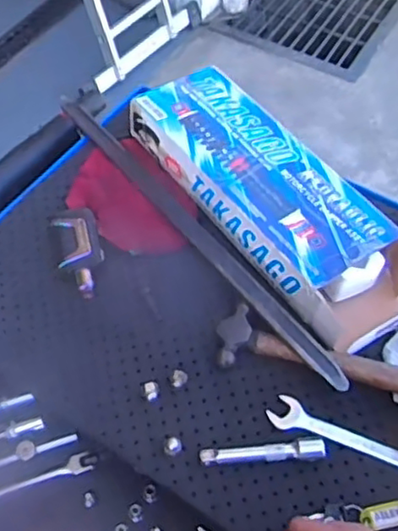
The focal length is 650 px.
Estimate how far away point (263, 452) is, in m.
0.651
